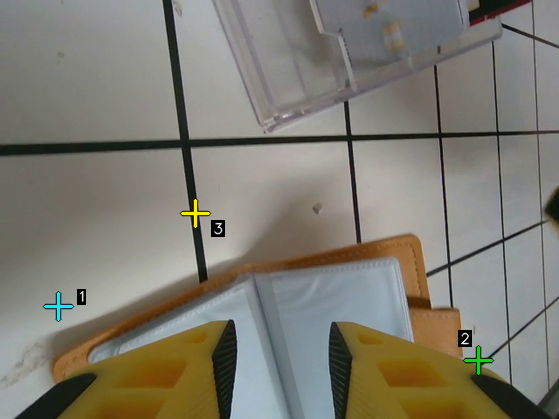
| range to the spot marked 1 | 0.12m. |
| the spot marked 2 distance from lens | 0.30m. |
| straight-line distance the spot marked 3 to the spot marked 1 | 0.06m. |
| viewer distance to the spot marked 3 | 0.15m. |
